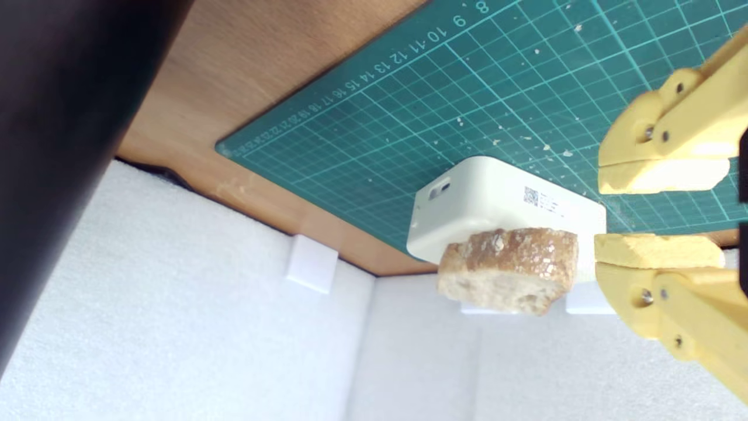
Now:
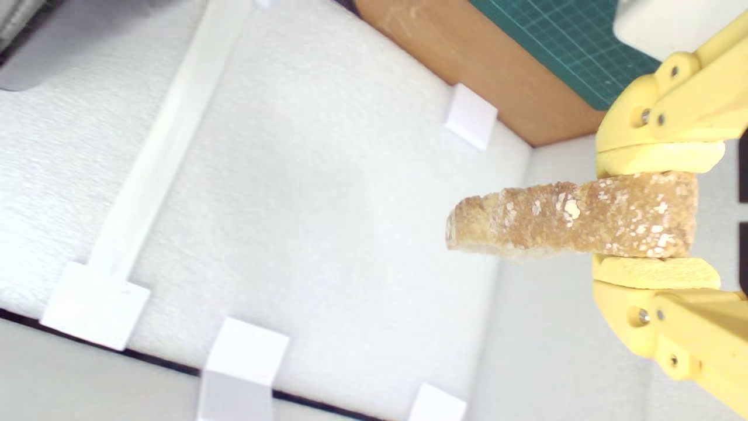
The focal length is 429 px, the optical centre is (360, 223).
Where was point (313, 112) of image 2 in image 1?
[134, 298]
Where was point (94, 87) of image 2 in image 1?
out of view
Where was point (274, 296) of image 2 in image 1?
out of view
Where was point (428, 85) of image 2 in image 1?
[266, 243]
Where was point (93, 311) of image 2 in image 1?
out of view
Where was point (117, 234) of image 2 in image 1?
out of view
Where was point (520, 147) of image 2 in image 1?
[363, 279]
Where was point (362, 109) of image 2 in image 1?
[193, 282]
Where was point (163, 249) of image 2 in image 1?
out of view
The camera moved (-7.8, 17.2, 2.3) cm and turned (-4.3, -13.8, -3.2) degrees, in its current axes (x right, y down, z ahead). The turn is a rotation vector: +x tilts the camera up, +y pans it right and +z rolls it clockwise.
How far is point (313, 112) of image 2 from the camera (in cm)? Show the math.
Match in image 1: (134, 298)
Lens distortion: small
With the camera's turn undone = (134, 298) rotated by (4.3, 13.8, 3.2) degrees = (252, 251)
Disparity in y = 251 - 112 = 139 px
Pixels from centre = 251 - 223 = 28 px
Depth = (focal length * move down - pixels from centre * move ahead) / disparity = (429 * 17.2 - 28 * 2.3) / 139 = (7378.8 - 64.4) / 139 = 7314.4 / 139 = 52.6 cm
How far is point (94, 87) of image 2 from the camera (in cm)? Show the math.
Match in image 1: out of view, so can't triangulate
Depth by eye ≈ 42.0 cm
